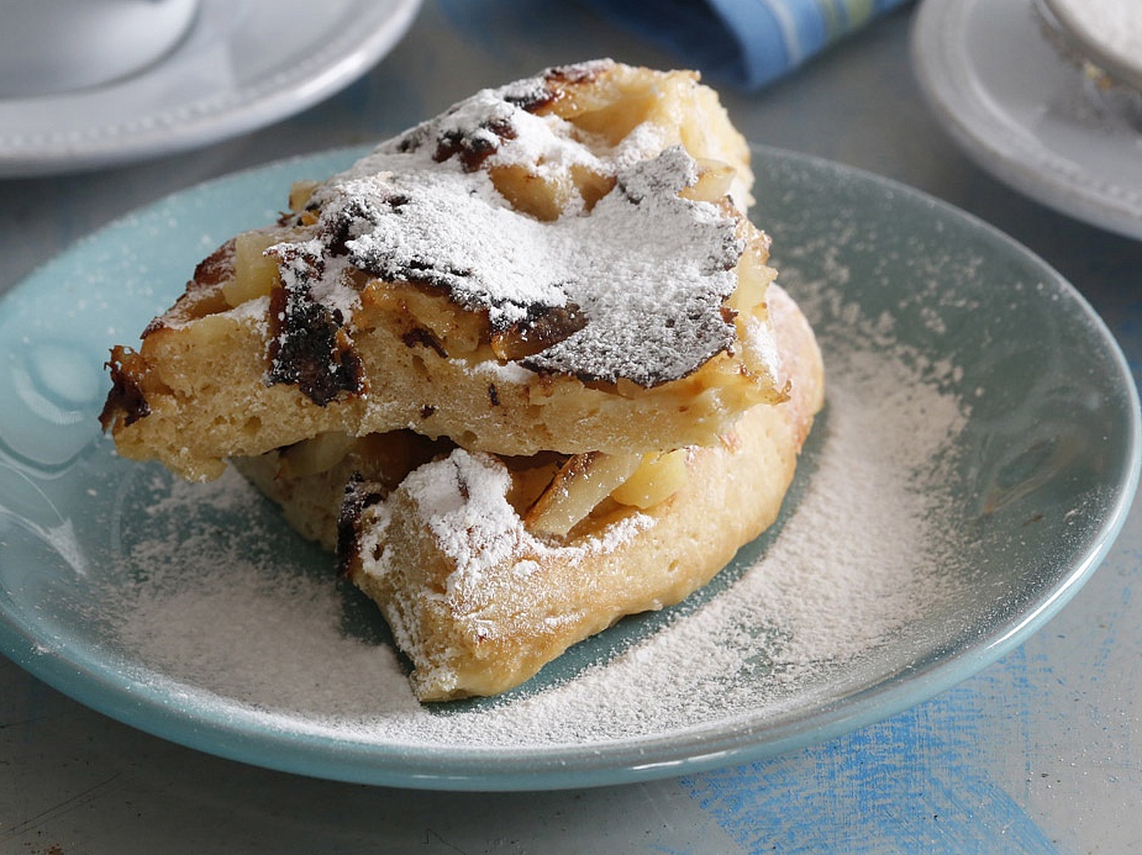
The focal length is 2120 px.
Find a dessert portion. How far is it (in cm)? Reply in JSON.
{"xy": [503, 369], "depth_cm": 32.4}
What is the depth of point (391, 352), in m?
0.332
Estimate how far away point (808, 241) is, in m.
0.423
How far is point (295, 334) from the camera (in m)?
0.330
